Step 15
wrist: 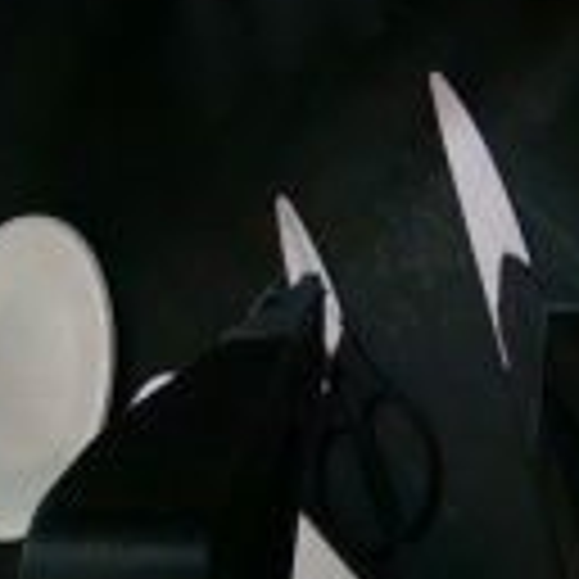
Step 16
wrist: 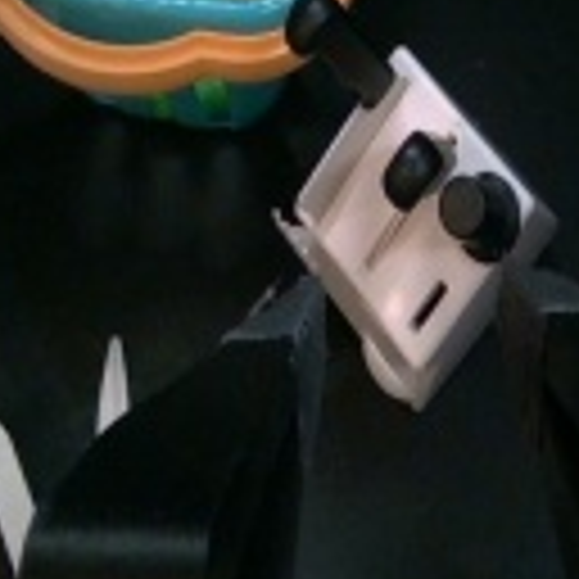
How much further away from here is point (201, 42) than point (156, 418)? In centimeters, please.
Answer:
21.3 cm.
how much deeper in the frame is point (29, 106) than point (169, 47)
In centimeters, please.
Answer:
13.7 cm.
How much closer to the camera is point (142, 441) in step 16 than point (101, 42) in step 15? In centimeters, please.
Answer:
24.8 cm.
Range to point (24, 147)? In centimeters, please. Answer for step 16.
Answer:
43.8 cm.
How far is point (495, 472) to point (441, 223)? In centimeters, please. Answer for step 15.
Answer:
6.6 cm.
